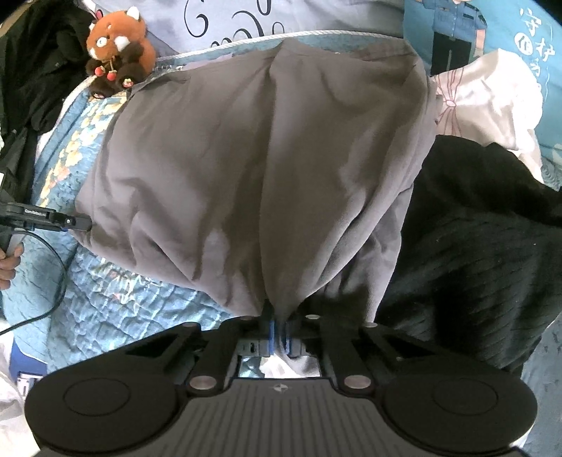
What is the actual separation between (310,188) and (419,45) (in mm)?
329

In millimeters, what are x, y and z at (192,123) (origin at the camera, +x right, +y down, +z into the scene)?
(-100, -134, 253)

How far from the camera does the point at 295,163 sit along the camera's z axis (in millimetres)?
166

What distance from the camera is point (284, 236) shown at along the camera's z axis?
0.149 meters

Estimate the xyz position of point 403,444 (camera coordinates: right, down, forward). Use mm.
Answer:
(23, 37, 34)

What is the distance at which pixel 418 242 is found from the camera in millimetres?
143

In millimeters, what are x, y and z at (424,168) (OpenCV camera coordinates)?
(103, -56, 164)

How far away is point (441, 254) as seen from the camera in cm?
13.3

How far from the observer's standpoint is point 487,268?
116 mm

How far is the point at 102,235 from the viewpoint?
0.878 ft

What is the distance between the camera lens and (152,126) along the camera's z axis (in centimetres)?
27.9

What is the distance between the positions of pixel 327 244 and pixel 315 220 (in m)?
0.017

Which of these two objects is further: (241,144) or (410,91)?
(241,144)

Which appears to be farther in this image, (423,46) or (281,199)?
(423,46)

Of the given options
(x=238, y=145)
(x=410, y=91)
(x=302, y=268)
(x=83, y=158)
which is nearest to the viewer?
(x=302, y=268)

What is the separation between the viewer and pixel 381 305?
0.145 m

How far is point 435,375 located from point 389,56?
10.51 inches

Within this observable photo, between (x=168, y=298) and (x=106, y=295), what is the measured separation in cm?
10.2

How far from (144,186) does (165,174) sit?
0.139ft

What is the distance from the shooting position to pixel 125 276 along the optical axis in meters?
0.250

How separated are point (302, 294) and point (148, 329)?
0.180 m

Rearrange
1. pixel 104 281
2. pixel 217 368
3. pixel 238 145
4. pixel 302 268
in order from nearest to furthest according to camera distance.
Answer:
pixel 217 368 → pixel 302 268 → pixel 238 145 → pixel 104 281

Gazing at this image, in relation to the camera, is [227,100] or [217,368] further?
[227,100]
